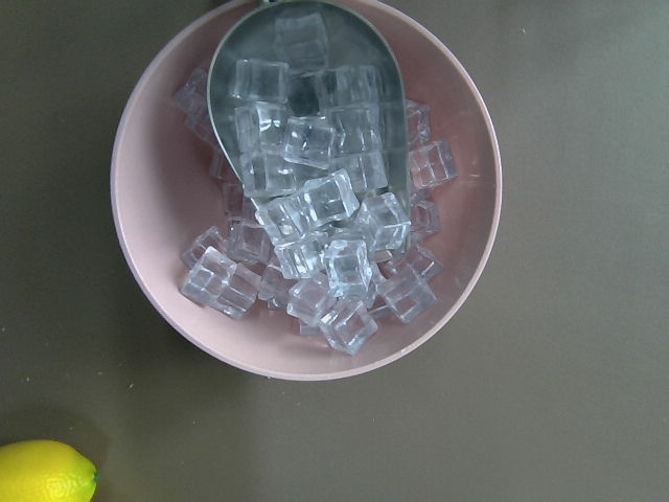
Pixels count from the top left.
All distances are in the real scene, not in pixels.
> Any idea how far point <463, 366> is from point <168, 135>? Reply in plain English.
My estimate is 25.7 centimetres.
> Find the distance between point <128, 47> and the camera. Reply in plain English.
Looks like 33.2 centimetres.
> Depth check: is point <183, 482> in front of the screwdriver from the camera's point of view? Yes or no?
I don't see a screwdriver.
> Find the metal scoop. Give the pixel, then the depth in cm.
<304, 93>, 25.9 centimetres
